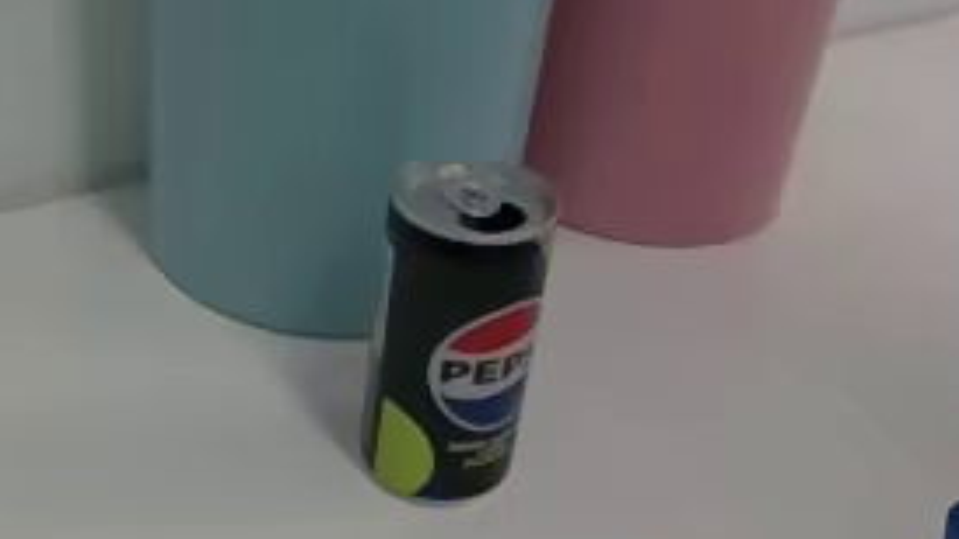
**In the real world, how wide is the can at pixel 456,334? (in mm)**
49 millimetres

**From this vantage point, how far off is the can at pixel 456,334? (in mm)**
415 millimetres

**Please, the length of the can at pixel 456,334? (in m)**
0.111 metres

